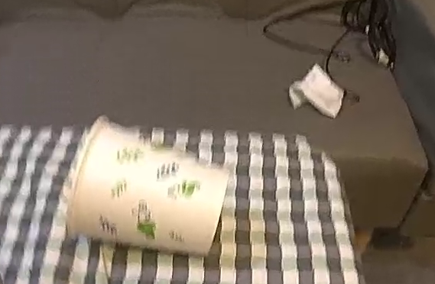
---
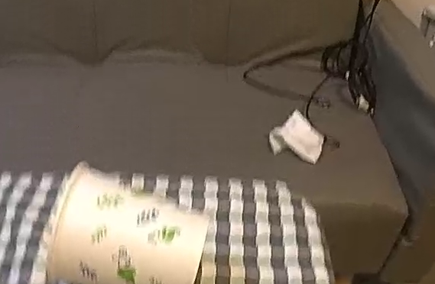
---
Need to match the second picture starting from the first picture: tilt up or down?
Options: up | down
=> up
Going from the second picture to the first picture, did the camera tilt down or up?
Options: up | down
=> down
